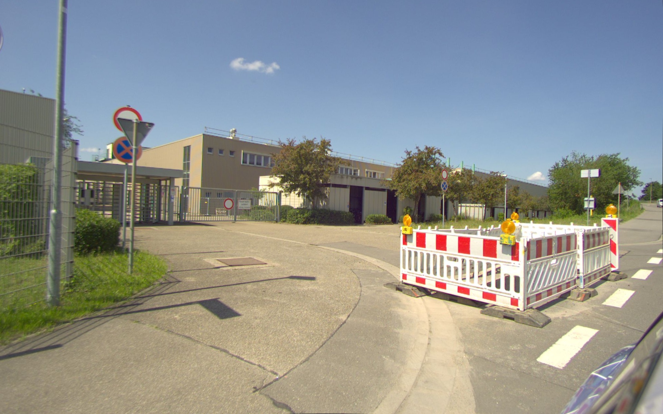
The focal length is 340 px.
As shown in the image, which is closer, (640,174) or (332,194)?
(332,194)

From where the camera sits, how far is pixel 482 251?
16.7 feet

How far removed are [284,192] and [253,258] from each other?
69.4 feet

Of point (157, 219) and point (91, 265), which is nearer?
point (91, 265)

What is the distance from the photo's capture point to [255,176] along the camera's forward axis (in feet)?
143

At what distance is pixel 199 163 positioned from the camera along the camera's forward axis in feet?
128

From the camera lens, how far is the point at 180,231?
1416 centimetres

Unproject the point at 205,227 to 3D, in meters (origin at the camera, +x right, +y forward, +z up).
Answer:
(-5.93, 16.74, -1.15)

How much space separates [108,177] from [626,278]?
20.5 metres

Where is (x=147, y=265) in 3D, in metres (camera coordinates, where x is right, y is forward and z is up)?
(-3.44, 6.56, -1.14)

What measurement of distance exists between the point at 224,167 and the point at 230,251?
33268mm

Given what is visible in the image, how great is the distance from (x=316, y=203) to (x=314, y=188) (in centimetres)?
331

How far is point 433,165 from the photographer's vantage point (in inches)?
965

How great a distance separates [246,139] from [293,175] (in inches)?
815

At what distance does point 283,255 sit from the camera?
883cm

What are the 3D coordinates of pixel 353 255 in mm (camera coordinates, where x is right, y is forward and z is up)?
(738, 9777, -1427)

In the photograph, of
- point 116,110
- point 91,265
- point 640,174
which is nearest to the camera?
point 91,265

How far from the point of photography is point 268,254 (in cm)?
887

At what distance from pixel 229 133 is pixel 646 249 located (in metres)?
38.5

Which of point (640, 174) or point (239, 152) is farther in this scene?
point (640, 174)

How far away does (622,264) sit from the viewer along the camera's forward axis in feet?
28.2

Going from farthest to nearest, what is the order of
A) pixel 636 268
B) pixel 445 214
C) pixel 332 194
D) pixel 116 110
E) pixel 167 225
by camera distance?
pixel 445 214 > pixel 332 194 > pixel 167 225 > pixel 636 268 > pixel 116 110

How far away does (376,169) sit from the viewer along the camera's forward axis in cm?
6040
